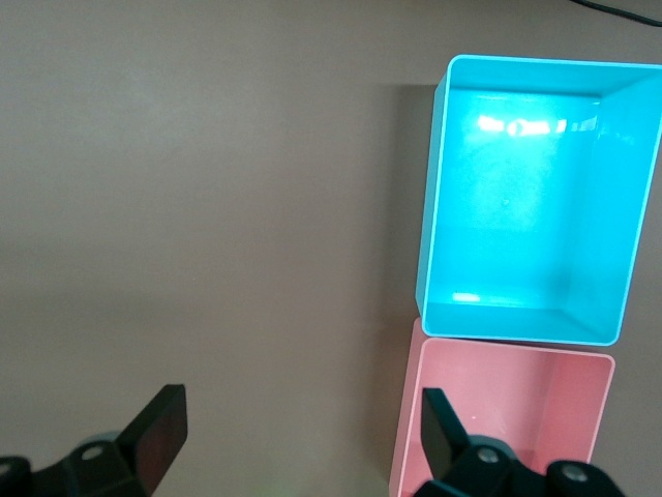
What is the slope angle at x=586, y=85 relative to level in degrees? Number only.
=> 81
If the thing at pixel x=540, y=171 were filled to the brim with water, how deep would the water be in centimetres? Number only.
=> 9.7
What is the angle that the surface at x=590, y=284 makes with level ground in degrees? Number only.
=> 88
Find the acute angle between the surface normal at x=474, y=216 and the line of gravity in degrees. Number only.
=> 0
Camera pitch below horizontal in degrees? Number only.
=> 79
